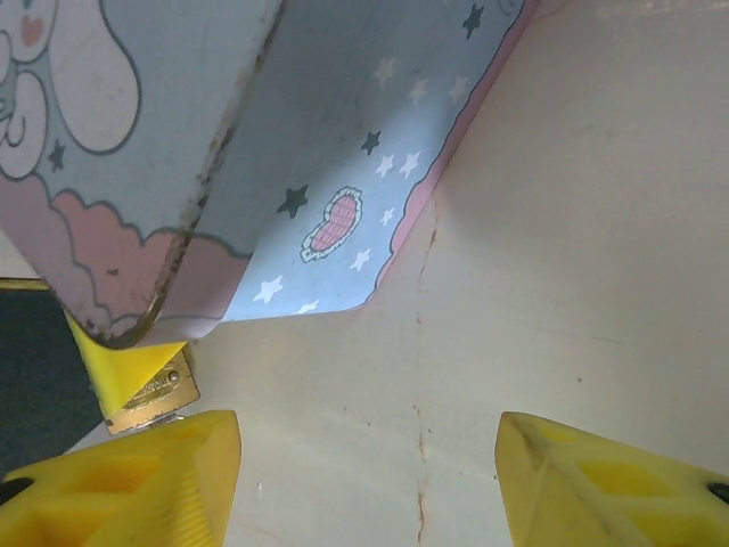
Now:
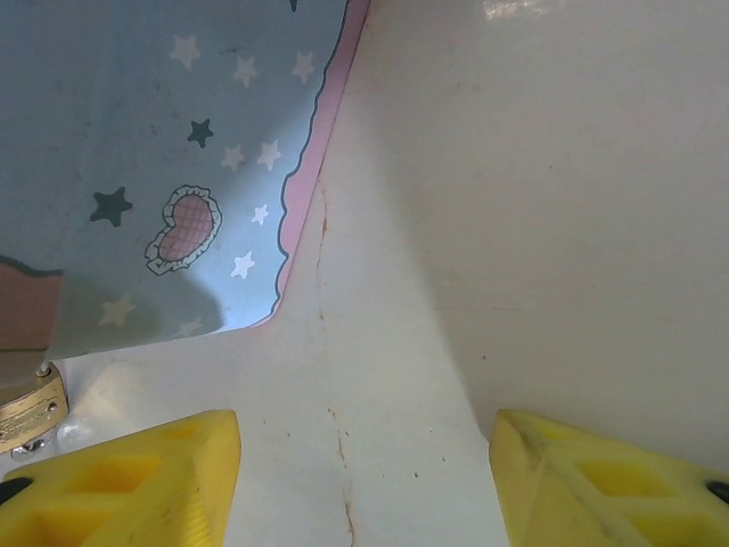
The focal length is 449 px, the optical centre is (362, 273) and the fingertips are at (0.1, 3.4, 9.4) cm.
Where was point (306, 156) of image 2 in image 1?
[434, 168]
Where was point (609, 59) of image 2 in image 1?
out of view
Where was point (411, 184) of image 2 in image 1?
[528, 210]
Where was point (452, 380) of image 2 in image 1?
[544, 396]
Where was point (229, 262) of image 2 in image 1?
[353, 256]
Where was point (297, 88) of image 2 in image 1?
[448, 107]
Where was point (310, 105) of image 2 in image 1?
[450, 122]
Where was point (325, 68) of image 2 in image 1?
[471, 91]
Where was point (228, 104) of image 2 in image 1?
[397, 118]
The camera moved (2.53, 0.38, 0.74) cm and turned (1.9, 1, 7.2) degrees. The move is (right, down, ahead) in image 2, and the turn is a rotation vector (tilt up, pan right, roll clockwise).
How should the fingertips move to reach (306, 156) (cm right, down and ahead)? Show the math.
Match in image 1: (434, 168)
Lens distortion: small
Corrected for the turn = (434, 168) rotated by (-1.9, -1, -7.2) degrees = (413, 176)
Disparity in x = 413 - 306 = 107 px
Pixels from centre = 413 - 362 = 51 px
Depth = (focal length × move right - pixels from centre × move ahead) / disparity = (449 × 2.53 - 51 × 0.74) / 107 = (1135.97 - 37.74) / 107 = 1098.23 / 107 = 10.3 cm
Right of the camera = (x - centre x) × depth / focal length = (306 - 362) × 10.3 / 449 = -1.3 cm
Down from the camera = (y - centre y) × depth / focal length = (156 - 273) × 10.3 / 449 = -2.7 cm
From the fingertips = (right, down, depth) - fingertips = (-1.3, -2.7, 10.3) - (0.1, 3.4, 9.4) = (-1.4, -6.1, 0.9) cm
Between the fingers? no
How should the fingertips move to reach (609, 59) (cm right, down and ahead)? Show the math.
Match in image 1: out of view, so can't triangulate
Depth ≈ 8.1 cm
Right of the camera = (x - centre x) × depth / focal length = (609 - 362) × 8.1 / 449 = 4.5 cm
Down from the camera = (y - centre y) × depth / focal length = (59 - 273) × 8.1 / 449 = -3.9 cm
From the fingertips = (right, down, depth) - fingertips = (4.5, -3.9, 8.1) - (0.1, 3.4, 9.4) = (4.4, -7.3, -1.3) cm
Between the fingers? no
